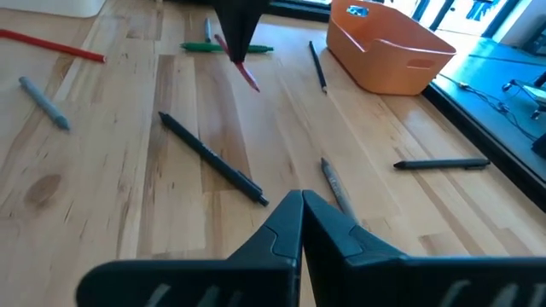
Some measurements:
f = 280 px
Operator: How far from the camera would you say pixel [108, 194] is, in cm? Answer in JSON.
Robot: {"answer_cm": 20.3}
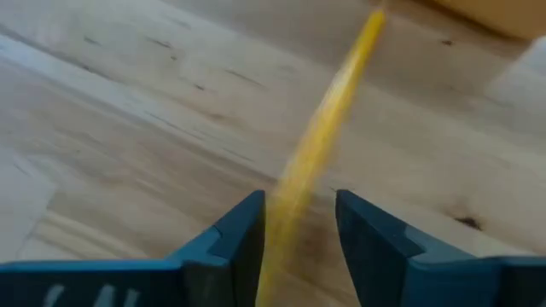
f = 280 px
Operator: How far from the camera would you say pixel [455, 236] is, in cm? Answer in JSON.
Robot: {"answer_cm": 11.9}
